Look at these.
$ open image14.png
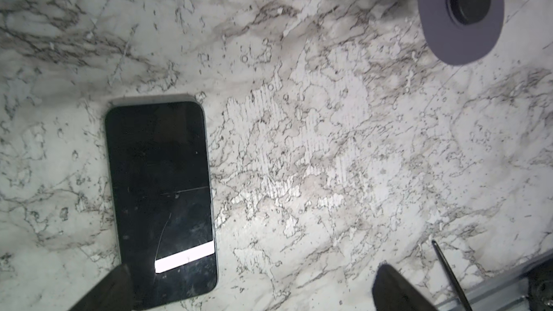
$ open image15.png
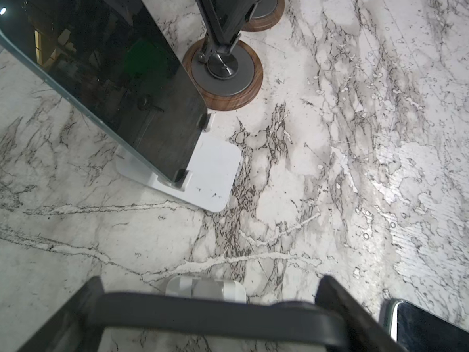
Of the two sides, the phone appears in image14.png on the left.
